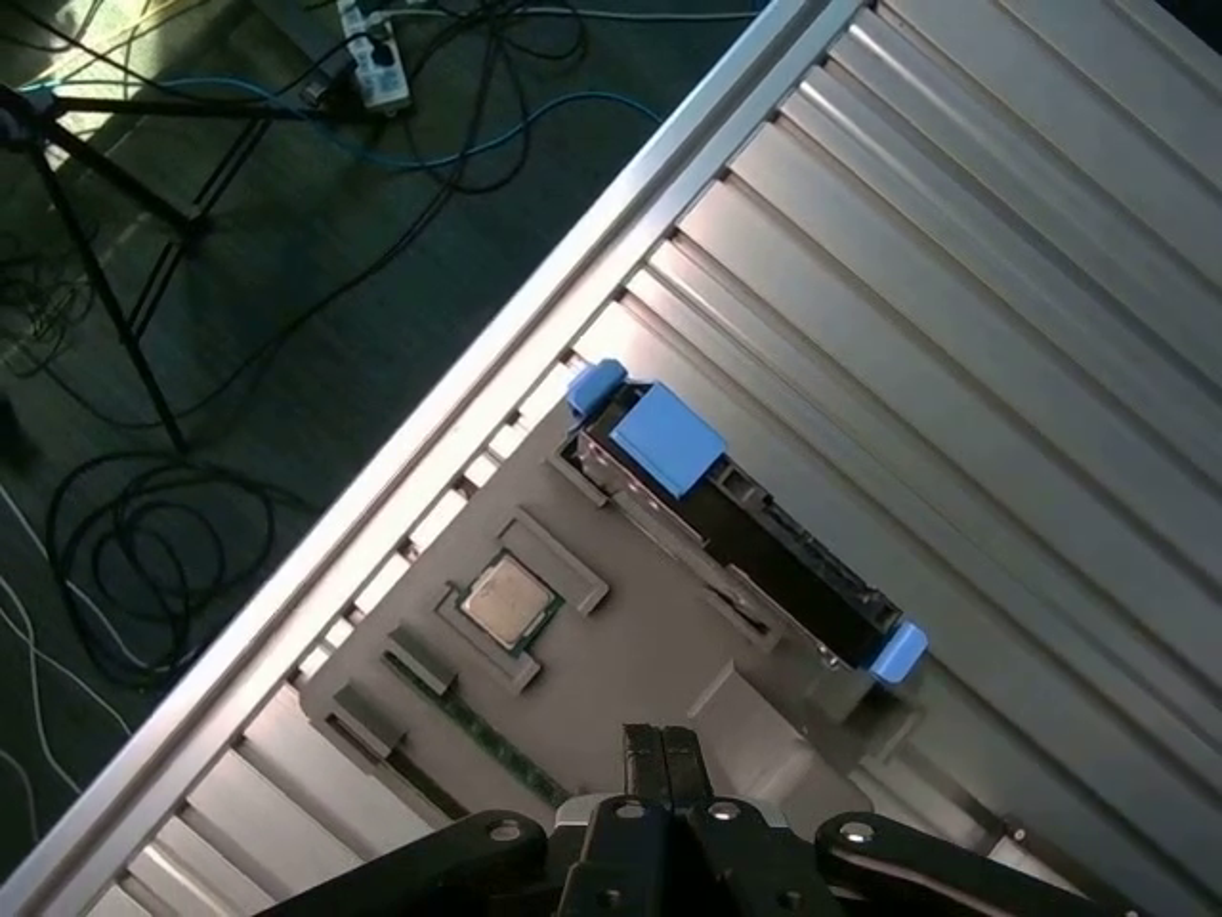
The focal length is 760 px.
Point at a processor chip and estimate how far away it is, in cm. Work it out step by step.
Location: (506, 600)
Edges: (480, 578), (538, 628)
Size in the image = √((538 - 480)² + (628 - 578)²) = 77 px
Actual size ≈ 3.5 cm
Distance = focal length · actual size / size in the image = 760 · 3.5 / 77 = 34.5 cm
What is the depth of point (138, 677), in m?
1.172
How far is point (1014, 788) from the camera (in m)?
0.361
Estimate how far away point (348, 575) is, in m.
0.359
